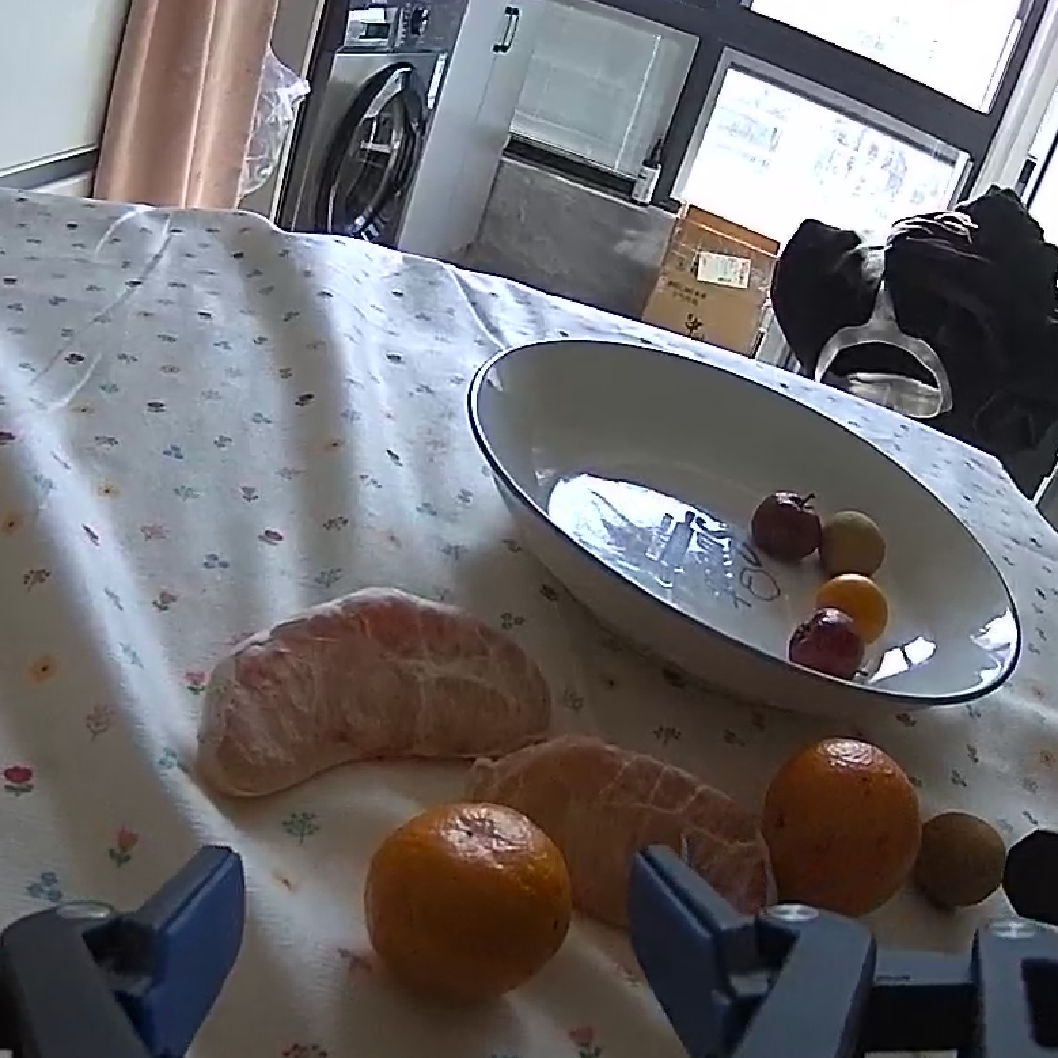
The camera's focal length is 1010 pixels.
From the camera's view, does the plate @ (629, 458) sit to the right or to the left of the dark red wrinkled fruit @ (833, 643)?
Left
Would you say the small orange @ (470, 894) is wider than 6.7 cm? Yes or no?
No
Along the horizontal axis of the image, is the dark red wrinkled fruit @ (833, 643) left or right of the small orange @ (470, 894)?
Right
